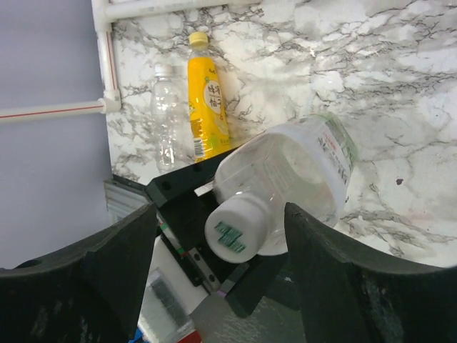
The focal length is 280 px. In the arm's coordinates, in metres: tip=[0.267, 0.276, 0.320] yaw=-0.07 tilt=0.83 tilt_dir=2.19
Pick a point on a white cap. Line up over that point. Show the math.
White cap: at (232, 237)
Spot straight below the gripper: (219, 210)
Offset right in the image ~ 0.013 m
Offset up in the image ~ -0.009 m
Image right, in the arm's axes = (cos(yaw), sin(yaw)) = (cos(-0.07), sin(-0.07)) = (0.998, -0.070)
Image up, in the arm's axes = (-sin(yaw), cos(yaw)) = (0.070, 0.998)
Move = offset right * image right + offset up * image up = 0.013 * (0.998, -0.070) + (-0.009) * (0.070, 0.998) = (0.012, -0.010) m
New position = tip + move = (0.267, 0.276) + (0.012, -0.010) = (0.279, 0.266) m
Distance to move = sqrt(0.012**2 + (-0.010)**2) = 0.016 m
Lined up to begin with (within 0.02 m)? 0.016 < 0.02, so yes
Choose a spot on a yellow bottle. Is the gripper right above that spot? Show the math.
Yellow bottle: at (206, 107)
Spot straight below the gripper: (219, 210)
Offset right in the image ~ -0.204 m
Offset up in the image ~ 0.044 m
Image right, in the arm's axes = (cos(yaw), sin(yaw)) = (cos(-0.07), sin(-0.07)) = (0.998, -0.070)
Image up, in the arm's axes = (-sin(yaw), cos(yaw)) = (0.070, 0.998)
Move = offset right * image right + offset up * image up = -0.204 * (0.998, -0.070) + 0.044 * (0.070, 0.998) = (-0.201, 0.058) m
New position = tip + move = (0.267, 0.276) + (-0.201, 0.058) = (0.066, 0.334) m
Distance to move = sqrt((-0.201)**2 + 0.058**2) = 0.209 m
Lined up (within 0.02 m)? 0.209 >= 0.02, so no
